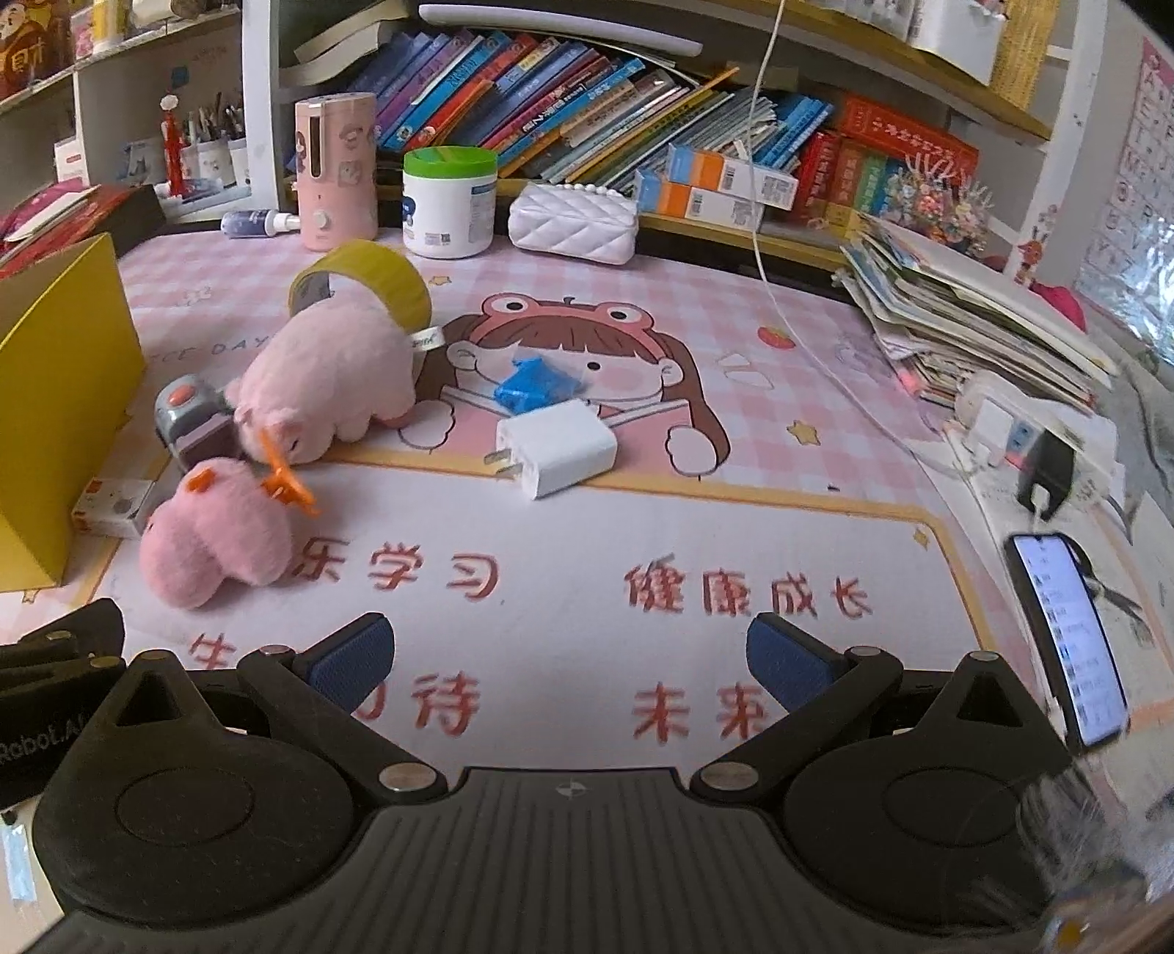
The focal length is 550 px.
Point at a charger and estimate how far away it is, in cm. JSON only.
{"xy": [560, 445], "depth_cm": 28.2}
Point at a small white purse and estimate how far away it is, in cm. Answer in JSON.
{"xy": [588, 223], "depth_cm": 47.3}
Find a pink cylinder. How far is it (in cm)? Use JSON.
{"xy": [336, 127], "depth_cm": 39.7}
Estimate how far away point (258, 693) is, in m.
0.070
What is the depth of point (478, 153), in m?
0.460
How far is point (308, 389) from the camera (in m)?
0.247
